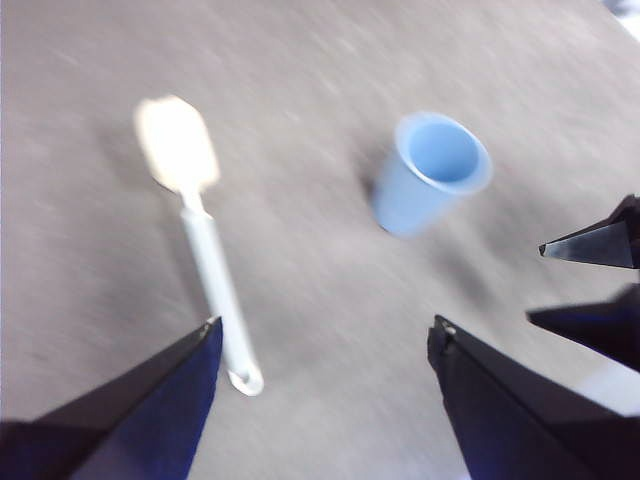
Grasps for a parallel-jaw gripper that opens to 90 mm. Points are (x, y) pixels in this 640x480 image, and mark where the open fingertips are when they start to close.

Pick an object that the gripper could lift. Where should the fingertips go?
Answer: [[166, 234], [223, 213]]

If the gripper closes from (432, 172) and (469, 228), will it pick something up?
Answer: Yes

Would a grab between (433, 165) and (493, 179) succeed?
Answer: Yes

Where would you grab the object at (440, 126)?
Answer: [[392, 139], [472, 192]]

